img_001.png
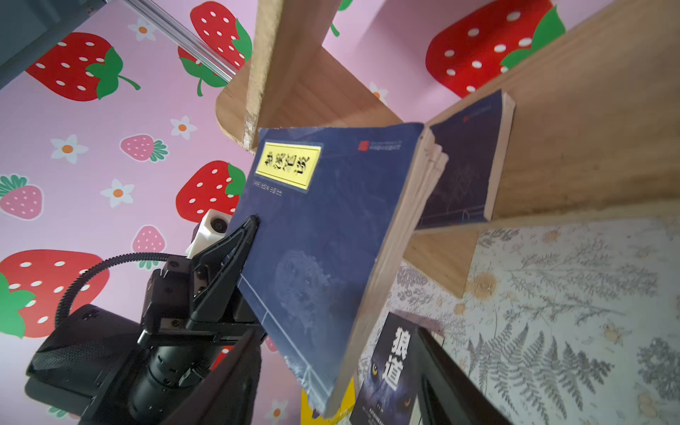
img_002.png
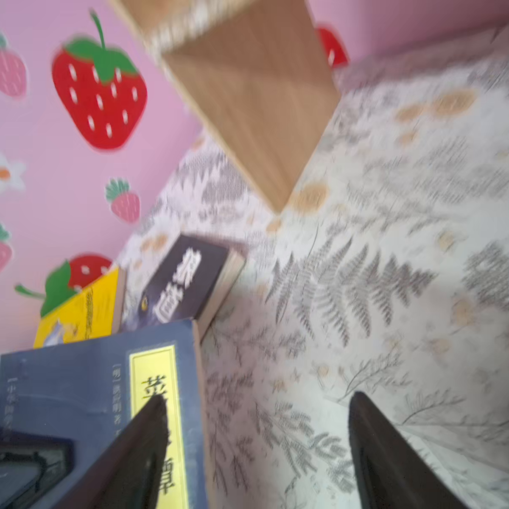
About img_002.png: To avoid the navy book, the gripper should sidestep right.
